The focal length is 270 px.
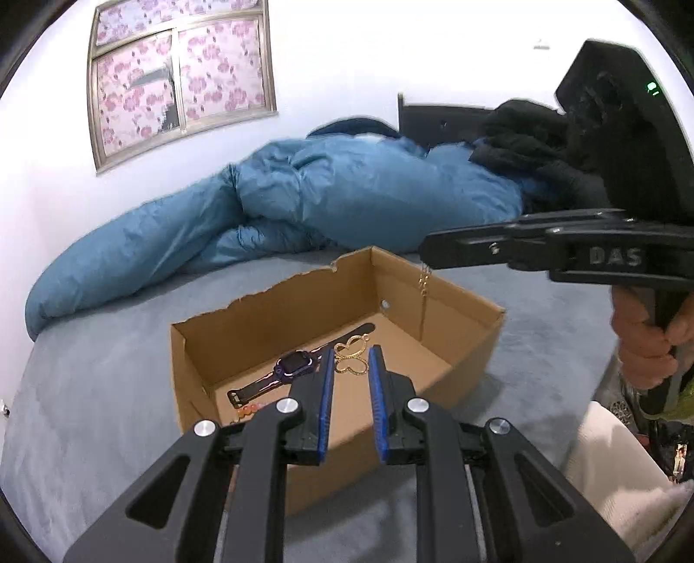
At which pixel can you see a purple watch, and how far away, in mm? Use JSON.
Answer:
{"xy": [295, 364], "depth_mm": 329}

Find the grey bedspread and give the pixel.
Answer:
(87, 390)

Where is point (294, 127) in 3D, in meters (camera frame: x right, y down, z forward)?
(-0.390, -1.201, 1.669)

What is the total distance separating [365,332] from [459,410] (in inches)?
7.08

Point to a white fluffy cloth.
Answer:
(616, 477)

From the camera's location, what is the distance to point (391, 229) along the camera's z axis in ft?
1.738

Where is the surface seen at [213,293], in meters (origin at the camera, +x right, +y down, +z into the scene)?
(-0.294, 0.005, 0.533)

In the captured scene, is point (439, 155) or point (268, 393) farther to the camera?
point (439, 155)

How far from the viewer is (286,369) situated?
1.060 feet

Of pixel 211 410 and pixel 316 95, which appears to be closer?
pixel 211 410

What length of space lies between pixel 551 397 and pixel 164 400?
0.514 metres

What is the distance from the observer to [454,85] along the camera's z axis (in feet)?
3.372

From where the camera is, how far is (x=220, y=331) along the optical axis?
0.299 metres

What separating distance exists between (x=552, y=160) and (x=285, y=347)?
0.793 m

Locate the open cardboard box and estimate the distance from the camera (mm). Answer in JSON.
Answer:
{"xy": [460, 338], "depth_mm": 294}

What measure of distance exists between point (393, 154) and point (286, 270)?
0.348 meters

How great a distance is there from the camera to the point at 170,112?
1.230m

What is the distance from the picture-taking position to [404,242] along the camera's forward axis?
56.0 cm

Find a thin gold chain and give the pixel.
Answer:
(424, 282)

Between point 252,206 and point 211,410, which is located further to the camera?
point 252,206

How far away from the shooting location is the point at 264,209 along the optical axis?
575mm

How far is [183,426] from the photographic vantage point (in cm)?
14.8

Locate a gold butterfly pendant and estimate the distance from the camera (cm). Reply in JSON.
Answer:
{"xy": [352, 353], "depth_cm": 35.7}
